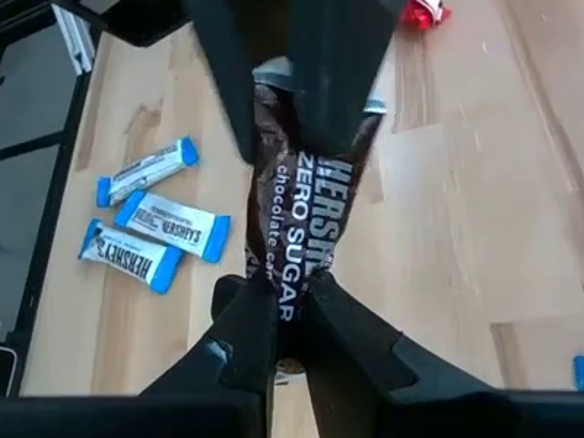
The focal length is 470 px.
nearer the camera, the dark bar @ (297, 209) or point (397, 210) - the dark bar @ (297, 209)
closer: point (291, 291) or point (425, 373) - point (425, 373)
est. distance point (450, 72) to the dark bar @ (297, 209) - 26.5cm
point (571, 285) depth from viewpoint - 24.1cm
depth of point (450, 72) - 31.9cm
